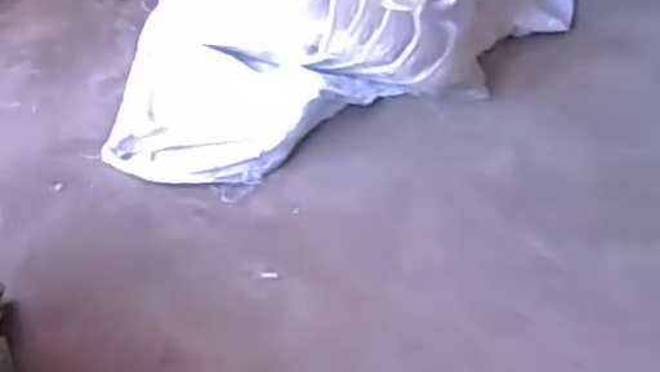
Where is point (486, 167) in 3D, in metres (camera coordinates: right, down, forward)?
(0.262, -0.032, 1.383)

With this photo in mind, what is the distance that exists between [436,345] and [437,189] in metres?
0.290

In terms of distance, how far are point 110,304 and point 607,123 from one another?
883 mm

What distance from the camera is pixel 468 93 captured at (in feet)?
5.016

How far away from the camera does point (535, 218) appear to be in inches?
51.63

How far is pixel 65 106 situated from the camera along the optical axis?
144.5 cm

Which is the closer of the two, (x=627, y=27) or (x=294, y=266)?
(x=294, y=266)

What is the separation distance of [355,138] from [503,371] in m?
0.473

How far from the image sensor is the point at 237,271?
46.20 inches

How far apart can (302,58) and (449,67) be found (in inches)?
10.38

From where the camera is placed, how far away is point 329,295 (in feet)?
3.833

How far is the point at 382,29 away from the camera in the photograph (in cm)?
140.5

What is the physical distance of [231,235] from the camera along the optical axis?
1231mm

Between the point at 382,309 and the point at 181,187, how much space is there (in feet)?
1.232

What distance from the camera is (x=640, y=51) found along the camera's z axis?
1653 millimetres

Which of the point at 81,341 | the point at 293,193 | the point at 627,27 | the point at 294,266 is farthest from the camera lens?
the point at 627,27

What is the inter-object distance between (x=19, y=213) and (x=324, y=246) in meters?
0.455

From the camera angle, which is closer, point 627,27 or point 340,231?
point 340,231

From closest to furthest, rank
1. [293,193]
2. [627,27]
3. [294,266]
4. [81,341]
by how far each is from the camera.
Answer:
[81,341] < [294,266] < [293,193] < [627,27]

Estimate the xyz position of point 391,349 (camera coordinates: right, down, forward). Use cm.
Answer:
(8.3, 21.9, 113.2)

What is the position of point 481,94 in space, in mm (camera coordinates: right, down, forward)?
(283, -170, 1538)

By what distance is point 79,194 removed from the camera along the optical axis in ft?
4.209

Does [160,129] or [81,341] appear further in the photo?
[160,129]
